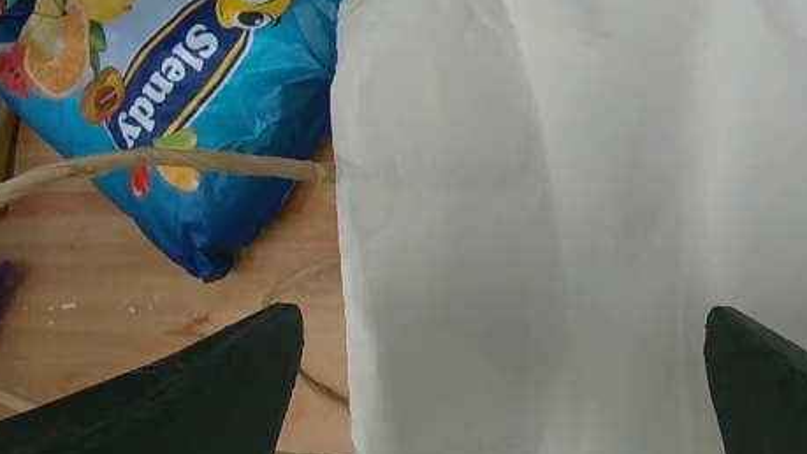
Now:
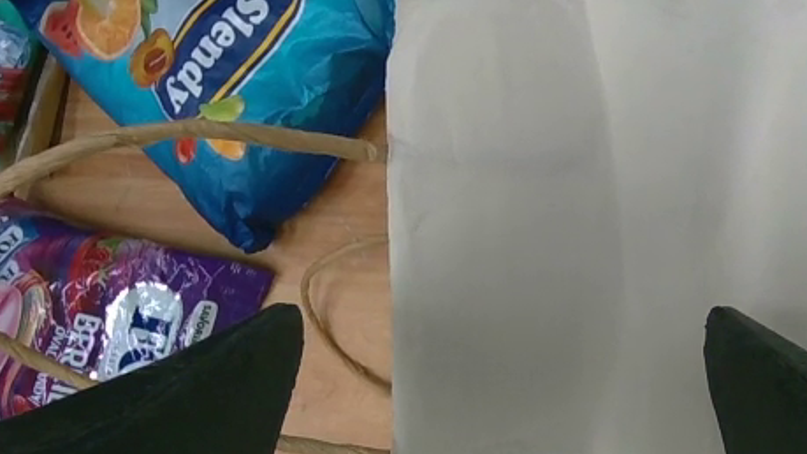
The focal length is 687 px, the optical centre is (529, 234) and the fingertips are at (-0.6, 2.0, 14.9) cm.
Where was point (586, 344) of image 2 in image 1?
[534, 346]
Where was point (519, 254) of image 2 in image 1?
[465, 264]
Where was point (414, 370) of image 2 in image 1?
[370, 378]
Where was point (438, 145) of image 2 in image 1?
[384, 164]
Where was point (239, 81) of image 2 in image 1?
[192, 114]
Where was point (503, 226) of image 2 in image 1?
[449, 238]
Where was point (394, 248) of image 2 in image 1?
[346, 264]
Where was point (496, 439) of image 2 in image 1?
[452, 438]
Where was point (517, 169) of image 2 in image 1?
[459, 185]
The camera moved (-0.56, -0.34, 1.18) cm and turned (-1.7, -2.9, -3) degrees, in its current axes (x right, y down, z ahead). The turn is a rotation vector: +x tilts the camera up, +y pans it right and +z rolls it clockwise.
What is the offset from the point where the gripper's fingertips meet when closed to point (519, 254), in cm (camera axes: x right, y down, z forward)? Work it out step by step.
Match in image 1: (465, 264)
Lens distortion: small
With the camera's turn undone = (465, 264) rotated by (1.7, 2.9, 3) degrees = (499, 241)
Parallax in x = 499 - 519 = -20 px
Pixels from centre = 499 - 529 = -30 px
Depth = (focal length · move right - pixels from centre · move ahead) / parallax = (687 · (-0.56) - (-30) · 1.18) / (-20) = (-384.72 - (-35.4)) / (-20) = -349.32 / (-20) = 17.5 cm
Right of the camera = (x - centre x) · depth / focal length = (519 - 529) · 17.5 / 687 = -0.3 cm
Down from the camera = (y - centre y) · depth / focal length = (254 - 234) · 17.5 / 687 = 0.5 cm
Offset = (right, down, depth) - fingertips = (-0.3, 0.5, 17.5) - (-0.6, 2.0, 14.9) = (0.3, -1.5, 2.6) cm
Between the fingers? no
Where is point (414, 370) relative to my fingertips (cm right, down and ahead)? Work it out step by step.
Match in image 1: (370, 378)
Lens distortion: small
With the camera's turn undone = (370, 378) rotated by (1.7, 2.9, 3) degrees = (400, 348)
Parallax in y = 348 - 370 = -22 px
Pixels from centre = 348 - 234 = 114 px
Depth = (focal length · move down - pixels from centre · move ahead) / parallax = (687 · (-0.34) - 114 · 1.18) / (-22) = (-233.58 - 134.52) / (-22) = -368.1 / (-22) = 16.7 cm
Right of the camera = (x - centre x) · depth / focal length = (414 - 529) · 16.7 / 687 = -2.8 cm
Down from the camera = (y - centre y) · depth / focal length = (370 - 234) · 16.7 / 687 = 3.3 cm
Offset = (right, down, depth) - fingertips = (-2.8, 3.3, 16.7) - (-0.6, 2.0, 14.9) = (-2.2, 1.3, 1.8) cm
Between the fingers? no
